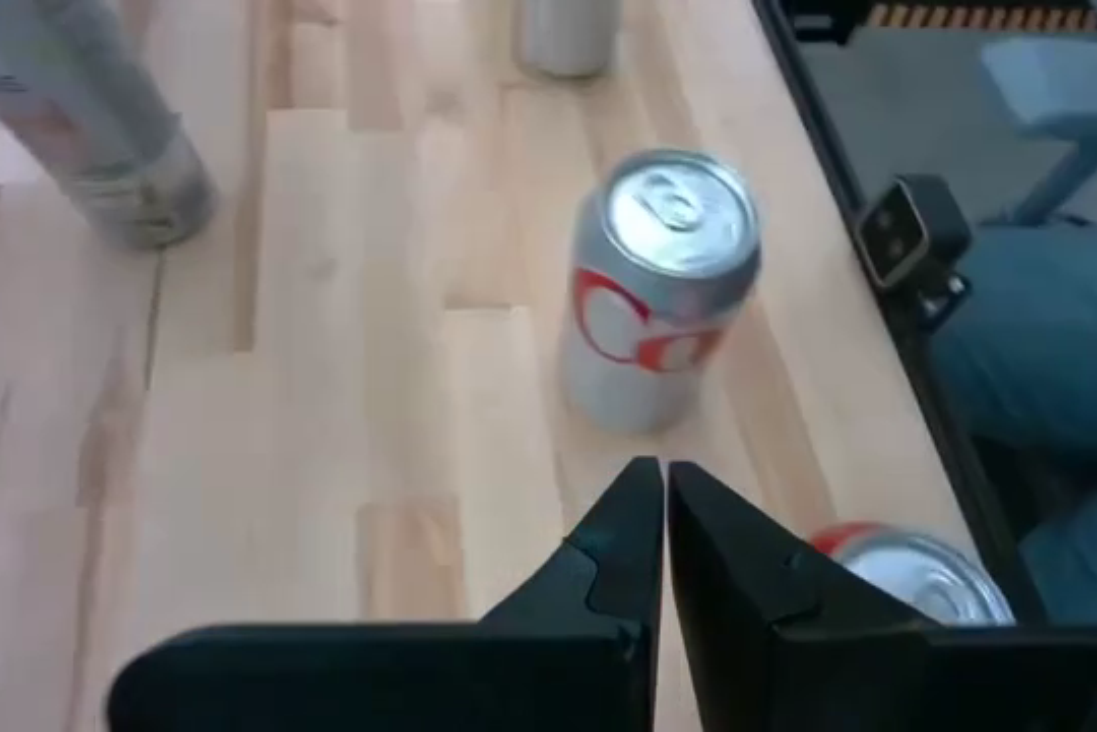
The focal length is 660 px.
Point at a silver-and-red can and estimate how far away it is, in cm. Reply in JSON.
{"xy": [657, 285], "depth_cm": 20.6}
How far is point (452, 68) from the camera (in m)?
0.40
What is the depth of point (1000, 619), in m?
0.17
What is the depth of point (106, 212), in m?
0.30
